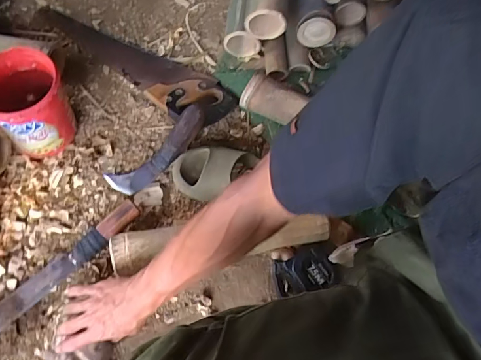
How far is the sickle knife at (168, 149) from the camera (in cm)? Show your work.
Edge pixels: (114, 190), (204, 115)
Actual size parallel to the image plane ≈ 21.9 cm
Size in the image = √((204 − 114)² + (190 − 115)²) = 117 px
Focal length ≈ 410 px
Distance from the camera = focal length × actual size / size in the image = 410 × 21.9 / 117 = 76.7 cm
